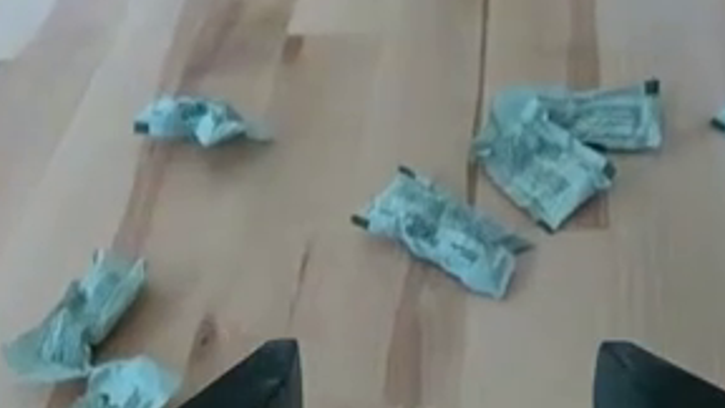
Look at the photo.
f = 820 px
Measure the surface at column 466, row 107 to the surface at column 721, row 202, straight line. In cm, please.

Approximately 9.8cm.

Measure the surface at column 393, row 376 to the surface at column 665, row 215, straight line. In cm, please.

Approximately 10.1cm.

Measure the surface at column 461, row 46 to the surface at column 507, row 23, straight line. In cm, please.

Approximately 2.1cm.

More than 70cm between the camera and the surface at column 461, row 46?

No.

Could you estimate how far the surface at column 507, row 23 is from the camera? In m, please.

Estimated at 0.336m.

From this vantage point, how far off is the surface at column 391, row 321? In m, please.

About 0.253m.

